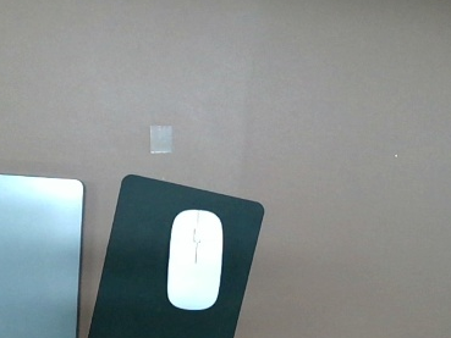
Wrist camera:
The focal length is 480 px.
| the white mouse @ <197, 230> overall length | 4.4 in |
| the white mouse @ <197, 230> grip opening | 2.3 in |
| estimated depth of the white mouse @ <197, 230> | 20.4 in |
